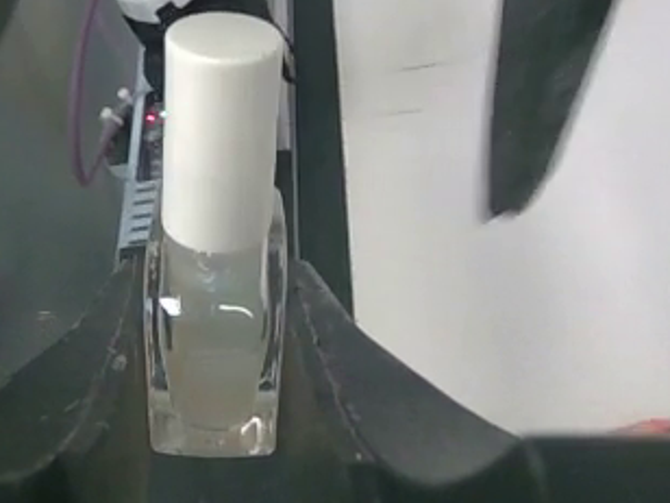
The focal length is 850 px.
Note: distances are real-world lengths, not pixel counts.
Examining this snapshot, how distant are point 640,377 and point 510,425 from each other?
0.077 metres

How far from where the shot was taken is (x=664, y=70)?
60.4cm

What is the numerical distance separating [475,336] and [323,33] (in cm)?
28.7

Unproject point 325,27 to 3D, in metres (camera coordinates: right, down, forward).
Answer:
(-0.009, -0.182, 0.683)

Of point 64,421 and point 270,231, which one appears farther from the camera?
point 270,231

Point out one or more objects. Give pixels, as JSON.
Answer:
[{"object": "clear bottle", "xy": [218, 379]}]

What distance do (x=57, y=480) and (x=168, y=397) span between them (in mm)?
60

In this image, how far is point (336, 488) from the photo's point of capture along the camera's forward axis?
70 millimetres

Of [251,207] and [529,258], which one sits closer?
[251,207]

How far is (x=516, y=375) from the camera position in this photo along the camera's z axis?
0.513 m

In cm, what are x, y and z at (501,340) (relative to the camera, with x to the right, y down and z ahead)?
(9.7, 5.2, 52.5)

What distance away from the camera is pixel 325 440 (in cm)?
7.9

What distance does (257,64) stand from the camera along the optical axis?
0.102 metres

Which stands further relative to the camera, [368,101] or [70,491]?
[368,101]

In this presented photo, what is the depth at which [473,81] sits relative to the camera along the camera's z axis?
62.9cm

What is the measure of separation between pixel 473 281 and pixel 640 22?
241mm

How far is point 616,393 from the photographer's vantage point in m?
0.500

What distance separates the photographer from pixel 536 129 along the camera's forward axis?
4.54 inches
